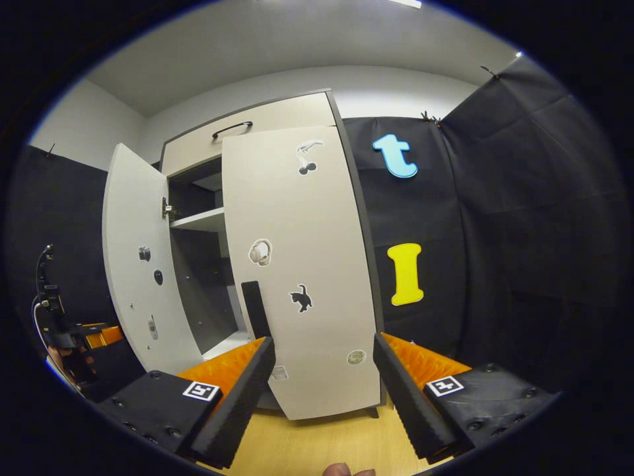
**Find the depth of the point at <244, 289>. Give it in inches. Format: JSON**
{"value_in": 14.9}

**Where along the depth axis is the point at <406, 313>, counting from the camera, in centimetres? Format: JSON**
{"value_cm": 93.6}

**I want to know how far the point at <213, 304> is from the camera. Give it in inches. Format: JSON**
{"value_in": 24.5}

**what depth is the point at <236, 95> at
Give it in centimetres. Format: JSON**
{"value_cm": 112.4}

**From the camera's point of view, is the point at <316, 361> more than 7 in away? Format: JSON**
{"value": true}

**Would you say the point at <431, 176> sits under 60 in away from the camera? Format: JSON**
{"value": true}

